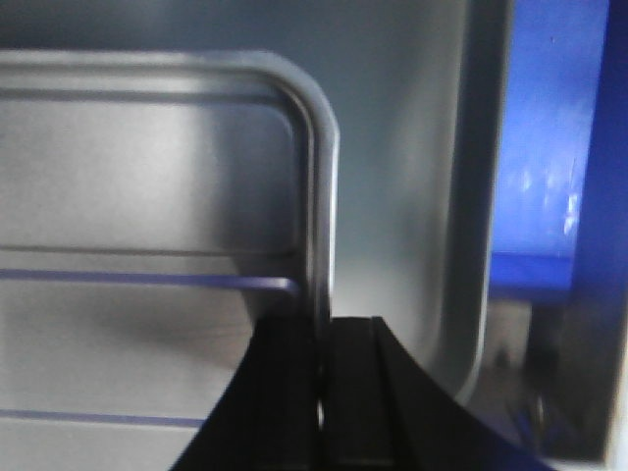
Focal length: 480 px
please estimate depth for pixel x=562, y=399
19.5 centimeters
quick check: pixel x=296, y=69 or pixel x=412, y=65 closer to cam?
Pixel x=296, y=69
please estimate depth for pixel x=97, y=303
13.7 centimeters
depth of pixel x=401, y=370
9.0 centimeters
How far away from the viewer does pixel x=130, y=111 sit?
11.3 centimeters
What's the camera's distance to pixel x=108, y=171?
11.9 centimeters
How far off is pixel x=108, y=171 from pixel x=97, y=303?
4.1 centimeters
